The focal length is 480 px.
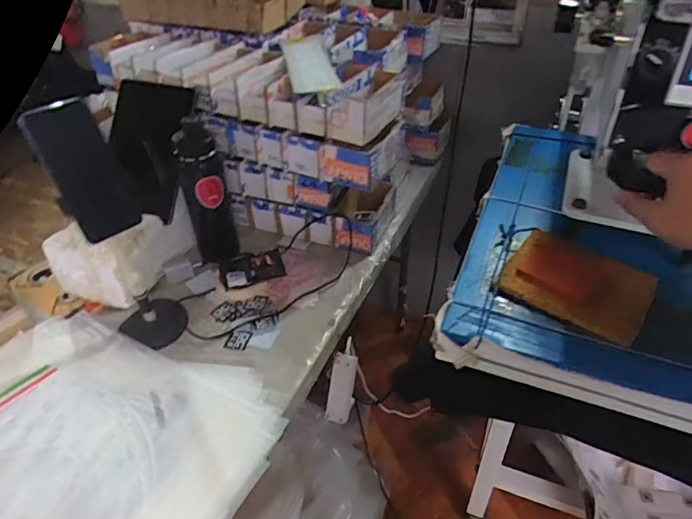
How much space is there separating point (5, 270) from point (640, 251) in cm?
115.9

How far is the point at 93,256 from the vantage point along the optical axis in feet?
2.693

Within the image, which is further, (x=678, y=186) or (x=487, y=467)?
(x=487, y=467)

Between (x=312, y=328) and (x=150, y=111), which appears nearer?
(x=312, y=328)

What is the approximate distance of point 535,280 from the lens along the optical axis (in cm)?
60.8

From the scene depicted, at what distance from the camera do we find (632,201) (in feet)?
1.555

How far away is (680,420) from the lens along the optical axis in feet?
1.650

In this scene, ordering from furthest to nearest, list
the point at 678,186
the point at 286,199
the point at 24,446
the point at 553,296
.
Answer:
the point at 286,199, the point at 24,446, the point at 553,296, the point at 678,186

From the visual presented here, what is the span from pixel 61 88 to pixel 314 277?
1.341 m

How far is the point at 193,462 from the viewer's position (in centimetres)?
63.5

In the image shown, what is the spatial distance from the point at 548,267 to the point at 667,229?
7.88 inches

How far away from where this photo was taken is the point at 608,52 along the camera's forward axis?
0.603 meters

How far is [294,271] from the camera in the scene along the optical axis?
3.064ft

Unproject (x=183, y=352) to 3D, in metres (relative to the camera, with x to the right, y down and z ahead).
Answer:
(-0.266, 0.153, 0.806)

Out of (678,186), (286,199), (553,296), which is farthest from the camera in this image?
(286,199)

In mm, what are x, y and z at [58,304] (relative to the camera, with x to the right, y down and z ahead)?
(-523, 83, 903)

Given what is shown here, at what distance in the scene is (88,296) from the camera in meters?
0.884

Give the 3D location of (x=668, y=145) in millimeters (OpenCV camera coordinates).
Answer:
(327, -116, 477)

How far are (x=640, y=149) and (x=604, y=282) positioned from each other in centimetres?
18.3

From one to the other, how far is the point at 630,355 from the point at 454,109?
0.919 m

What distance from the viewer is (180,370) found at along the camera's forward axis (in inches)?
29.67

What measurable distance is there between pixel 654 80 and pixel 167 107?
2.739ft
